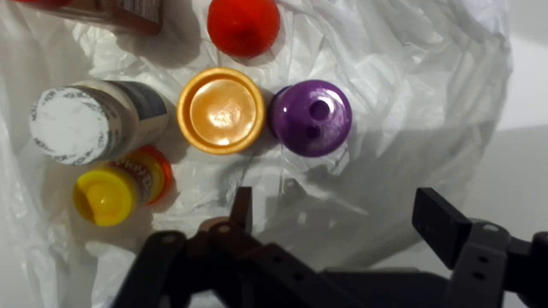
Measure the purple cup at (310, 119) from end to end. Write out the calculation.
Physical size: about 4.7 cm
Edge pixels: (271, 132), (350, 107)
Apparent size = sqrt((350 - 271)^2 + (132 - 107)^2) = 83 px
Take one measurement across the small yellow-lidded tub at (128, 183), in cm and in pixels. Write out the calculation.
Physical size: about 6.7 cm
Edge pixels: (78, 210), (169, 164)
Apparent size = sqrt((169 - 78)^2 + (210 - 164)^2) = 102 px
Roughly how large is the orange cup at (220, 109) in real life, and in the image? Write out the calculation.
Physical size: about 4.8 cm
Edge pixels: (220, 67), (220, 154)
Apparent size = 154 - 67 = 87 px
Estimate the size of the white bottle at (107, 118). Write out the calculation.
Physical size: about 8.3 cm
Edge pixels: (30, 132), (166, 108)
Apparent size = sqrt((166 - 30)^2 + (132 - 108)^2) = 138 px
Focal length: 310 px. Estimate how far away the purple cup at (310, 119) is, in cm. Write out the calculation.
Depth = focal length * physical size / apparent size = 310 * 4.7 / 83 = 17.6 cm
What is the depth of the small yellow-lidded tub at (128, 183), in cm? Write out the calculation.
Depth = focal length * physical size / apparent size = 310 * 6.7 / 102 = 20.4 cm
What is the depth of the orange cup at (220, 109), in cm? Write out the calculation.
Depth = focal length * physical size / apparent size = 310 * 4.8 / 87 = 17.1 cm
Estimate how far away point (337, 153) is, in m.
0.24
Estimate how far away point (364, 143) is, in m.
0.23
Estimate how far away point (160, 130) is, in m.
0.22
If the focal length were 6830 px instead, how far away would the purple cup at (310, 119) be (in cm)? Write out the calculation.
Depth = focal length * physical size / apparent size = 6830 * 4.7 / 83 = 386.8 cm
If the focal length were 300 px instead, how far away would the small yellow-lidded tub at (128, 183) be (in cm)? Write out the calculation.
Depth = focal length * physical size / apparent size = 300 * 6.7 / 102 = 19.7 cm
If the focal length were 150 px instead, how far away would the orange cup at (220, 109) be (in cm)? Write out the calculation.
Depth = focal length * physical size / apparent size = 150 * 4.8 / 87 = 8.3 cm
